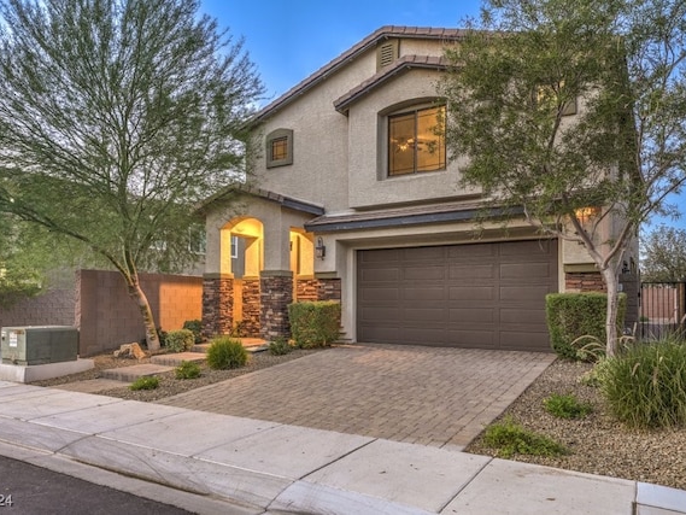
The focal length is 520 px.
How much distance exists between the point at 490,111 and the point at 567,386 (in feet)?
14.6

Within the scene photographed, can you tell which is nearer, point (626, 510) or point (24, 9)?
point (626, 510)

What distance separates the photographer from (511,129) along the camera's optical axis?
8.11 meters

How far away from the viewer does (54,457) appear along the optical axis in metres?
5.63

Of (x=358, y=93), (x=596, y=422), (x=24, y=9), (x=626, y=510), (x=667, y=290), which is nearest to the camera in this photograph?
(x=626, y=510)

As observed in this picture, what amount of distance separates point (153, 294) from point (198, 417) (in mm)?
8891

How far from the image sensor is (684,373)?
229 inches

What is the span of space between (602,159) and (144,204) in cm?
905

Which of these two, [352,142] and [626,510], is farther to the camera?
[352,142]

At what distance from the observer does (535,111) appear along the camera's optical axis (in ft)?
26.0

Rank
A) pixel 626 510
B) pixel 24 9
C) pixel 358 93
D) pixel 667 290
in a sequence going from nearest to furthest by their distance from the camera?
pixel 626 510 < pixel 24 9 < pixel 358 93 < pixel 667 290

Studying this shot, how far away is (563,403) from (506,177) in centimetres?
367

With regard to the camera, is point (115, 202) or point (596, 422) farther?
point (115, 202)

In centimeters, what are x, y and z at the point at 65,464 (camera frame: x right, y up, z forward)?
(-291, -218, 539)

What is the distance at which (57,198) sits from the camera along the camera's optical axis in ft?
34.4

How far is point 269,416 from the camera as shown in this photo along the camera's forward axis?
22.7 feet

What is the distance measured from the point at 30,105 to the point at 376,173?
7993 millimetres

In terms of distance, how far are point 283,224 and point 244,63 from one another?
4079 mm

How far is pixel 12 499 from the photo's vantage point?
441 cm

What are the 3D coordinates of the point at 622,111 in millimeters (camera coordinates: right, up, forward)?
(4066, 2123, 7673)

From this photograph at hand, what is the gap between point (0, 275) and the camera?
52.2 ft

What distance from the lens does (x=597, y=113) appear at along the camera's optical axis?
7.84 metres

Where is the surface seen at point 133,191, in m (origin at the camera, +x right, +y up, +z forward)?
(-4.69, 1.48, 11.51)
